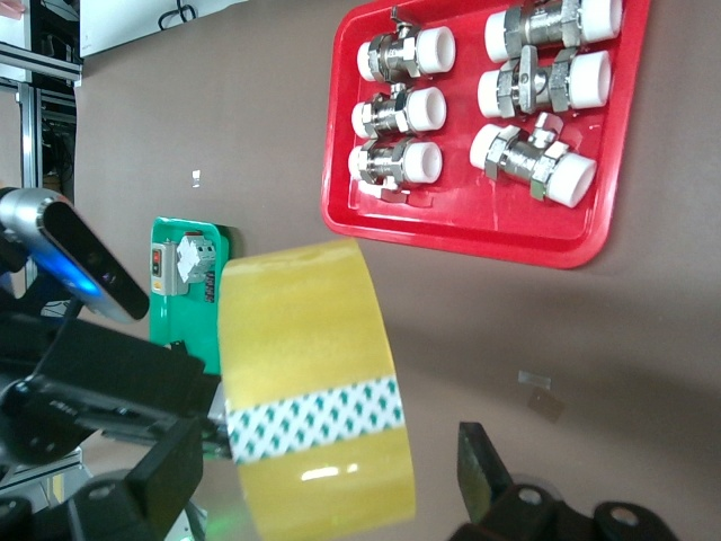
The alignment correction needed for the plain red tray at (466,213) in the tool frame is 12.0 centimetres right and 8.6 centimetres up.
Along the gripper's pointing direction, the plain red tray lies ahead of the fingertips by 29.4 centimetres.
